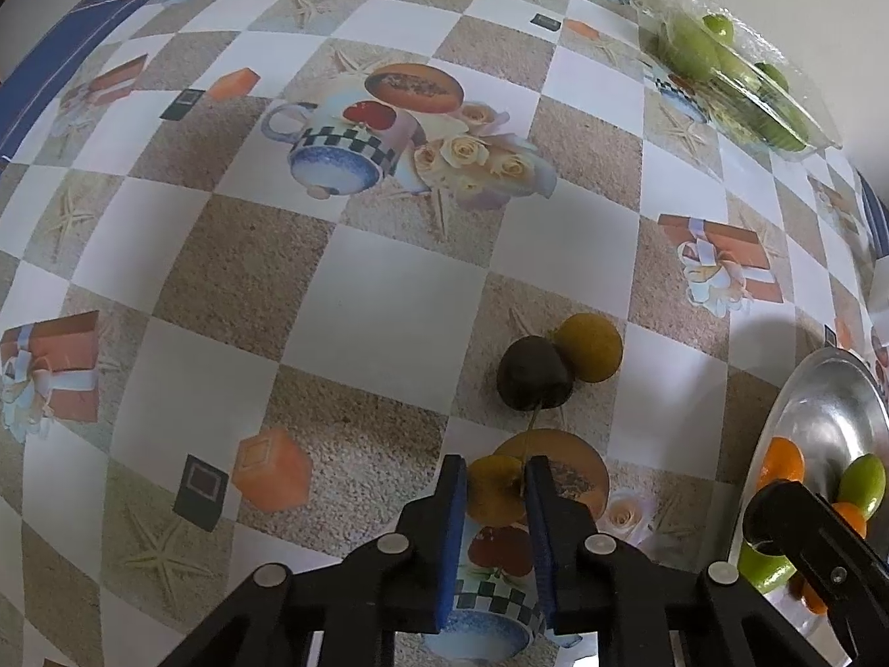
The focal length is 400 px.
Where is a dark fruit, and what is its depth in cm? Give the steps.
Pixel: (536, 376)
Edges: (529, 336), (538, 407)
Size in pixels = sqrt((538 - 529)^2 + (407 - 336)^2) = 72 px
Physical size ≈ 2.5 cm
Depth = focal length * physical size / size in pixels = 400 * 2.5 / 72 = 13.9 cm
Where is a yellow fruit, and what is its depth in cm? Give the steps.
Pixel: (587, 340)
Edges: (572, 316), (611, 375)
Size in pixels = sqrt((611 - 572)^2 + (375 - 316)^2) = 71 px
Physical size ≈ 2.6 cm
Depth = focal length * physical size / size in pixels = 400 * 2.6 / 71 = 14.6 cm
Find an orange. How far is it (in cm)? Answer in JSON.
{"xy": [781, 462], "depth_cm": 14.6}
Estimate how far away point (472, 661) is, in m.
0.124
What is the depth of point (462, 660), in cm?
12.4
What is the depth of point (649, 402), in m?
0.167
